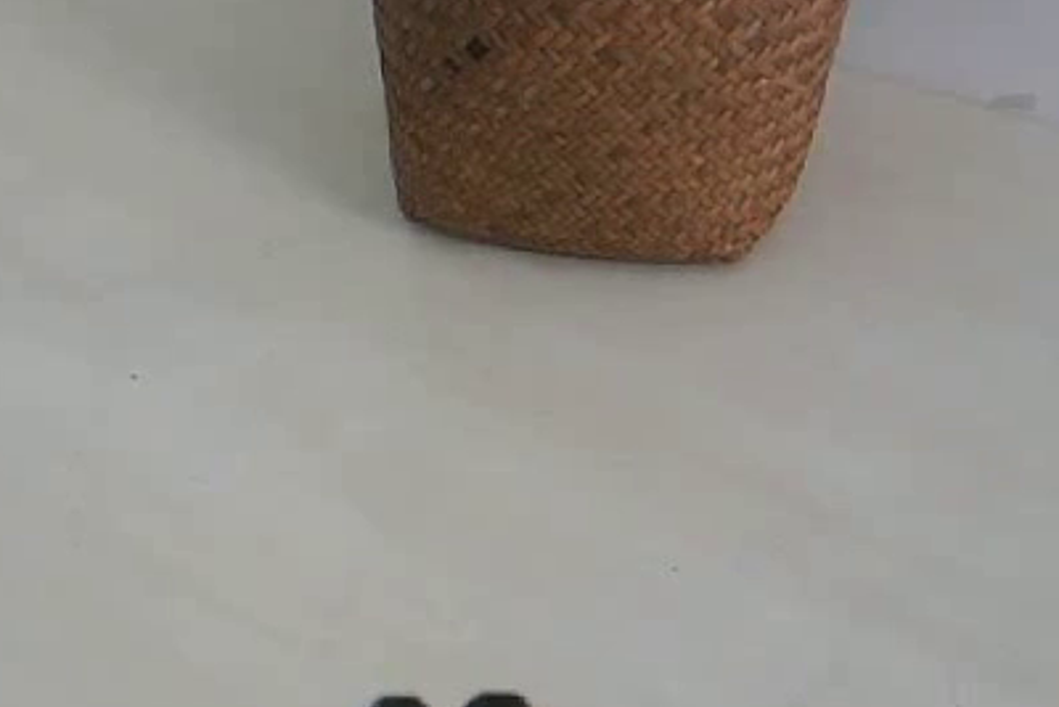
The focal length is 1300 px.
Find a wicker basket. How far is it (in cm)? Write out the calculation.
Position in the image: (607, 27)
Edges: (382, 58), (829, 58)
Apparent size = 829 - 382 = 447 px
Actual size ≈ 18.5 cm
Depth = focal length * actual size / apparent size = 1300 * 18.5 / 447 = 53.8 cm
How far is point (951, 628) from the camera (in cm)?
43.1
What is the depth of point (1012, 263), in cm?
57.2
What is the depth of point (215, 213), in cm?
62.9
